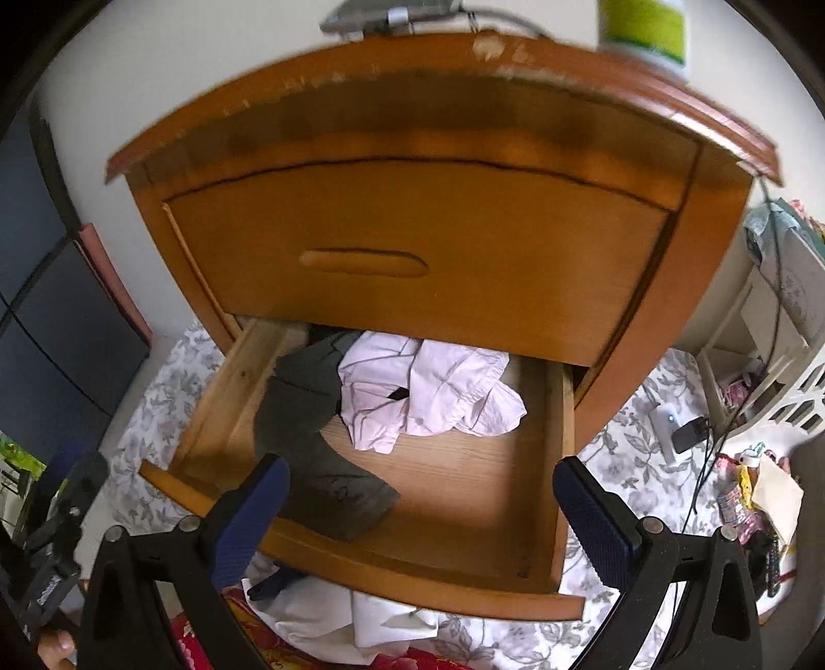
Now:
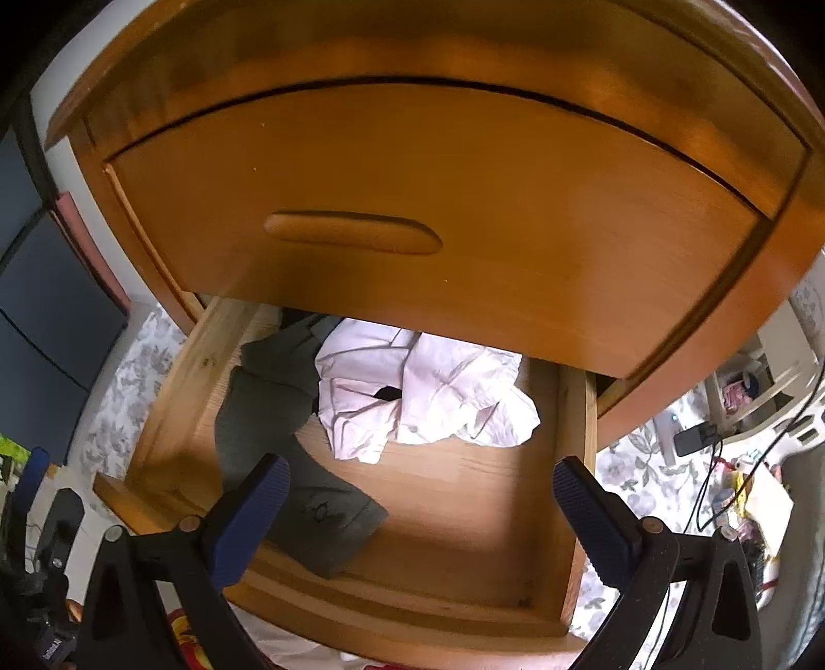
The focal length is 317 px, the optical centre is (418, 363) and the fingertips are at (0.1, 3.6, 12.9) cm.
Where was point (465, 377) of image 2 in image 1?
[458, 375]
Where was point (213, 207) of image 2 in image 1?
[258, 245]
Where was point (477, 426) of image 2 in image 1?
[473, 418]
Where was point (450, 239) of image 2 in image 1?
[436, 265]
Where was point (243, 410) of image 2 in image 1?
[276, 413]
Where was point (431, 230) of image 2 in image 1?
[421, 260]
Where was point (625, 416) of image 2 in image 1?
[603, 405]
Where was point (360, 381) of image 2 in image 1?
[376, 385]
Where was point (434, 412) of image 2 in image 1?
[436, 407]
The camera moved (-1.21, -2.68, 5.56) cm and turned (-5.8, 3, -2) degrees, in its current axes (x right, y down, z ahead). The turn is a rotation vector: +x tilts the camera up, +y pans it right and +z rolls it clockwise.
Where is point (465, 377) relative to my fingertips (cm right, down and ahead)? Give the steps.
Same point in image 1: (458, 375)
Lens distortion: small
Corrected for the turn = (458, 375) rotated by (5.8, -3, 2) degrees = (441, 344)
Shift in y = 344 - 377 = -33 px
Pixels from centre = 344 - 363 = -19 px
Depth = (focal length * move down - pixels from centre * move ahead) / shift = (317 * (-2.68) - (-19) * 5.56) / (-33) = (-849.56 - (-105.64)) / (-33) = -743.92 / (-33) = 22.5 cm
Right of the camera = (x - centre x) * depth / focal length = (465 - 418) * 22.5 / 317 = 3.3 cm
Down from the camera = (y - centre y) * depth / focal length = (377 - 363) * 22.5 / 317 = 1.0 cm
From the fingertips = (right, down, depth) - fingertips = (3.3, 1.0, 22.5) - (0.1, 3.6, 12.9) = (3.2, -2.6, 9.6) cm
Between the fingers? no
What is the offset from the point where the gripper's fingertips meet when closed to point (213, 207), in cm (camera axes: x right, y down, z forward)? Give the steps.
Same point in image 1: (258, 245)
Lens distortion: too large to triangulate
Depth by eye: about 14.0 cm
Right of the camera: about -12.0 cm
Down from the camera: about -9.1 cm
From the fingertips = (right, down, depth) - fingertips = (-12.0, -9.1, 14.0) - (0.1, 3.6, 12.9) = (-12.1, -12.7, 1.1) cm
Between the fingers? no
